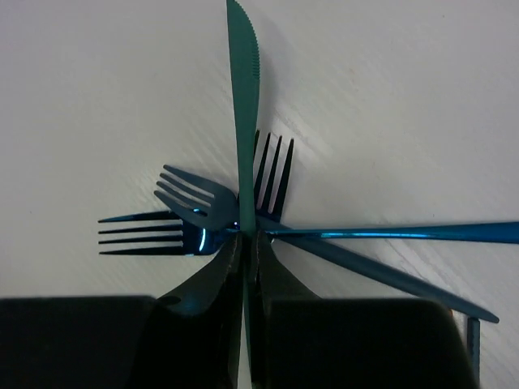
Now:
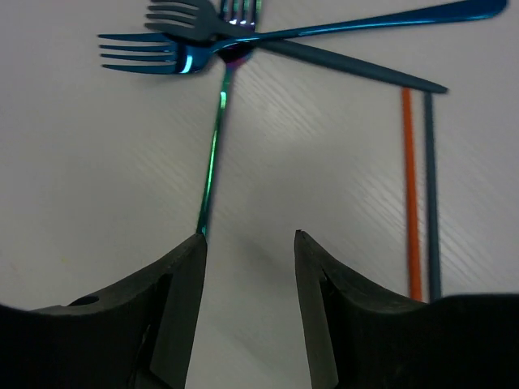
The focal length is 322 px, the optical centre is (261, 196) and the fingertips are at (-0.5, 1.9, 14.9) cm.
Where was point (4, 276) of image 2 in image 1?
out of view
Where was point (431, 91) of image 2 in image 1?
[475, 318]
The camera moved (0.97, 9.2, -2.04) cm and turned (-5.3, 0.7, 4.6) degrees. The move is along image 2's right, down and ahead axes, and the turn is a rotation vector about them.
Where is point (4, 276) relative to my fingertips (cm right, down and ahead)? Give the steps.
Same point in image 1: out of view, so can't triangulate
Depth ≈ 22.6 cm
Right of the camera ≈ -18.3 cm
Down from the camera ≈ 5.7 cm
Offset = (right, down, depth) - fingertips = (-18.3, 5.7, 22.6) - (-0.5, 1.9, 14.9) = (-17.8, 3.8, 7.7) cm
Is that point where the fingertips would close? no
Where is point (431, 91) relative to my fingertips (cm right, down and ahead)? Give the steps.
Same point in image 1: (475, 318)
Lens distortion: small
Corrected for the turn = (475, 318) rotated by (5.3, -0.7, -4.6) degrees = (471, 268)
Parallax in y = 268 - 91 = 177 px
Pixels from centre = 268 - 196 = 72 px
Depth = (focal length * move down - pixels from centre * move ahead) / parallax = (322 * 9.2 - 72 * (-2.04)) / 177 = (2962.4 - (-146.88)) / 177 = 3109.28 / 177 = 17.6 cm
Right of the camera = (x - centre x) * depth / focal length = (431 - 261) * 17.6 / 322 = 9.3 cm
Down from the camera = (y - centre y) * depth / focal length = (91 - 196) * 17.6 / 322 = -5.7 cm
Offset = (right, down, depth) - fingertips = (9.3, -5.7, 17.6) - (-0.5, 1.9, 14.9) = (9.8, -7.6, 2.7) cm
Is that point where the fingertips would close? no
